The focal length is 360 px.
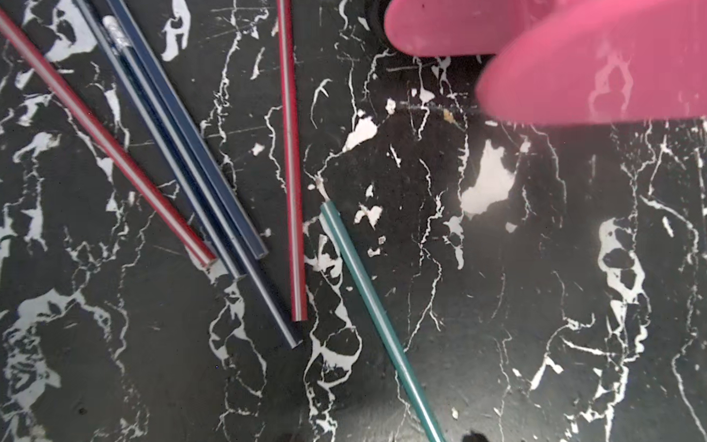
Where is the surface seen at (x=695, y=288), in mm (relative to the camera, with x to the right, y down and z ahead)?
(188, 35, 179)

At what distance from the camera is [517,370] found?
0.564 feet

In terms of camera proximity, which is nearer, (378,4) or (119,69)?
(378,4)

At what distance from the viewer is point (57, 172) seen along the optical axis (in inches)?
7.72

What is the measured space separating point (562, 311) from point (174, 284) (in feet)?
0.649

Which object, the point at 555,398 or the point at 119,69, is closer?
the point at 555,398

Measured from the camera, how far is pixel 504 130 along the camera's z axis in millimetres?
198

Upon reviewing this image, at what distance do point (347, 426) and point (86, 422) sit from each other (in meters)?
0.120

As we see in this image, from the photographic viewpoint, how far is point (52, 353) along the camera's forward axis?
0.583 ft

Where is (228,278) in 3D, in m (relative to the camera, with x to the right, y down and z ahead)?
(-0.061, 0.028, 0.184)

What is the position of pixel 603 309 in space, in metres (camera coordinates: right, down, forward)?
(0.134, 0.044, 0.177)

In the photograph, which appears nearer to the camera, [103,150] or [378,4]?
[378,4]

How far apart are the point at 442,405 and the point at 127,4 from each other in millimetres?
260

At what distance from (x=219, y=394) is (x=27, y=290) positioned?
0.103 metres

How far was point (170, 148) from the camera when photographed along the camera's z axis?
0.194m

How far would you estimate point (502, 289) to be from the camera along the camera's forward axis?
18.0 cm

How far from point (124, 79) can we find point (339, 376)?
178mm

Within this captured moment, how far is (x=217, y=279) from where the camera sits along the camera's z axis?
0.604ft

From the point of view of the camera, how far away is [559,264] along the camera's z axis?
18.2 centimetres

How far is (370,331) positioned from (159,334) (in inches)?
3.99

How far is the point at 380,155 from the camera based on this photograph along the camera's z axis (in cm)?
19.6
